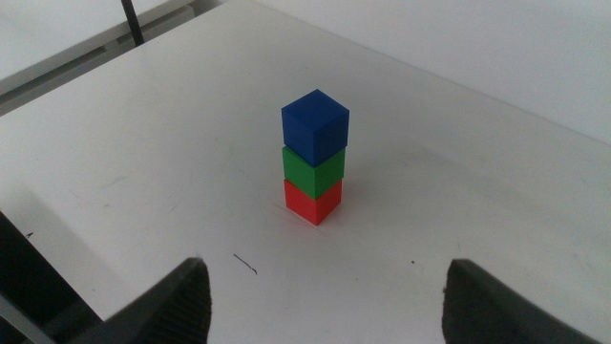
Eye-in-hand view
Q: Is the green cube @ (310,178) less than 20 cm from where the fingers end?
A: No.
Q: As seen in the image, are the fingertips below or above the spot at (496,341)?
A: Above.
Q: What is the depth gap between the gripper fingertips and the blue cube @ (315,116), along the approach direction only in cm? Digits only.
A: 31.0
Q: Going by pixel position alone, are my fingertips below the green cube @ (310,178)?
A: Yes.
